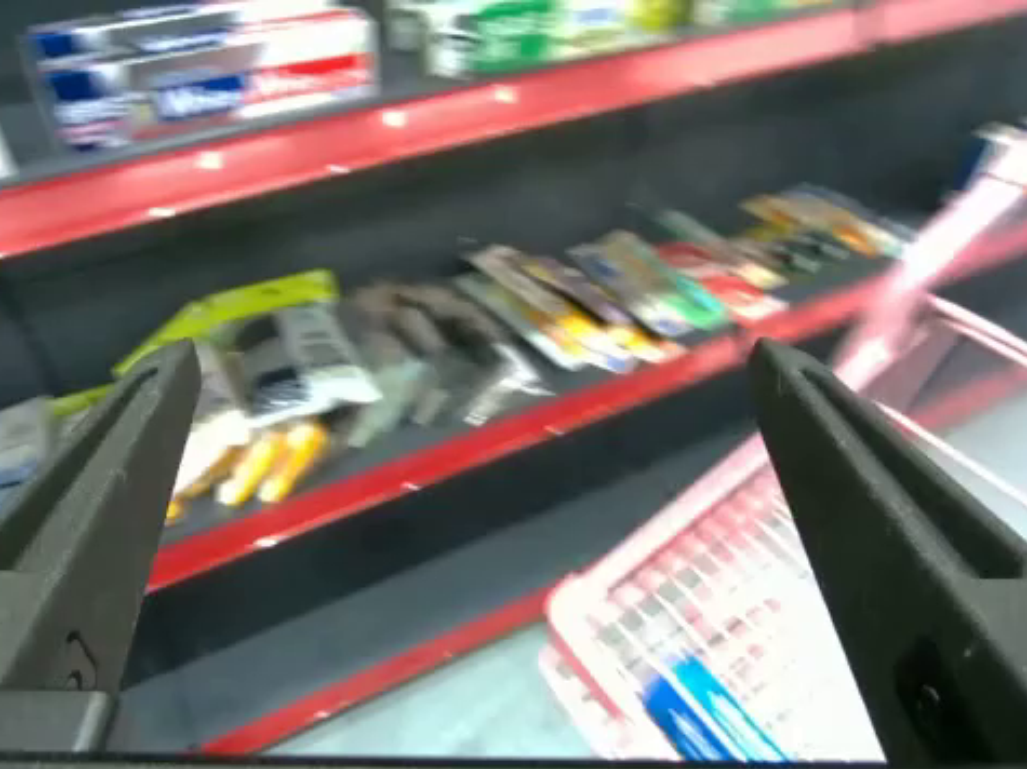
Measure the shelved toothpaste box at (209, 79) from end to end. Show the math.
Actual size ~ 23.1 cm
Edge pixels: (50, 111), (373, 47)
Size in the image = sqrt((373 - 50)**2 + (111 - 47)**2) = 329 px
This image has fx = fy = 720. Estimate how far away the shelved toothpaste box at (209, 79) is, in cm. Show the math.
Distance = focal length * actual size / size in the image = 720 * 23.1 / 329 = 50.6 cm
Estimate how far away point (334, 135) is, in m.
0.541
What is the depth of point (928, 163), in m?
1.210
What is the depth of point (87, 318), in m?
0.898
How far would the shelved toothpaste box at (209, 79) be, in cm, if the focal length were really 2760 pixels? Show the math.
Distance = focal length * actual size / size in the image = 2760 * 23.1 / 329 = 193.8 cm
